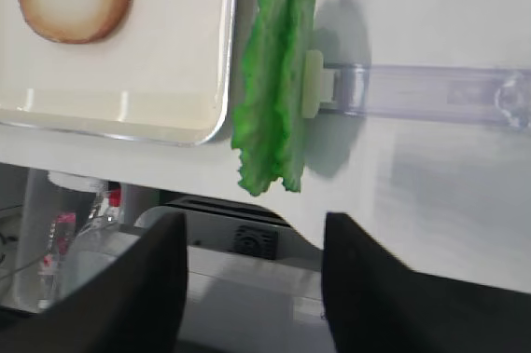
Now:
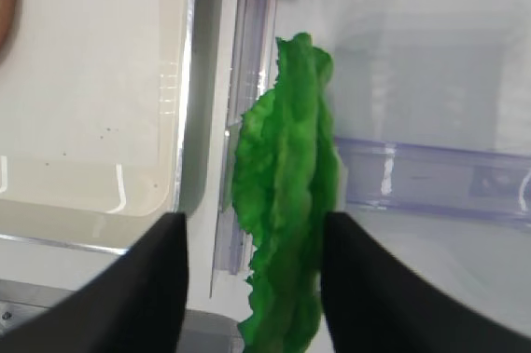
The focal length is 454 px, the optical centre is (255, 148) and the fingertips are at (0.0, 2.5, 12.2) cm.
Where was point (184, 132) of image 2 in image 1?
[229, 67]
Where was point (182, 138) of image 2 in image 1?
[228, 71]
